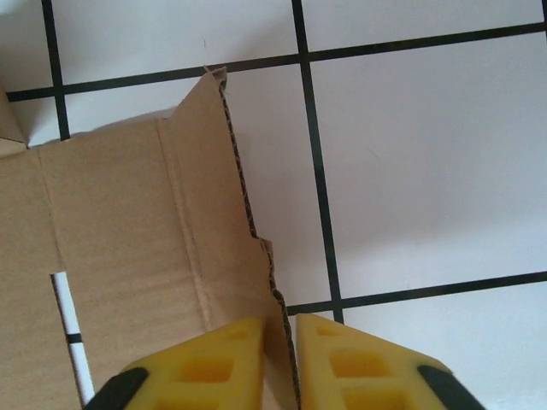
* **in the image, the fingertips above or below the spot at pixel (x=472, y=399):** above
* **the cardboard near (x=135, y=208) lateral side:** left
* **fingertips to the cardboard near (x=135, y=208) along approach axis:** 5.3 cm
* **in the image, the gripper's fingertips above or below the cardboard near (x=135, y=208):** below
